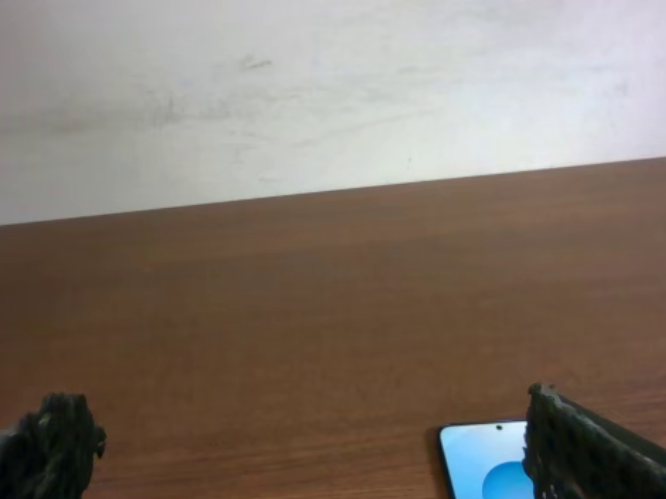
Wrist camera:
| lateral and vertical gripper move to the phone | Right 99 mm and down 143 mm |
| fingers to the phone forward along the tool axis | 119 mm |
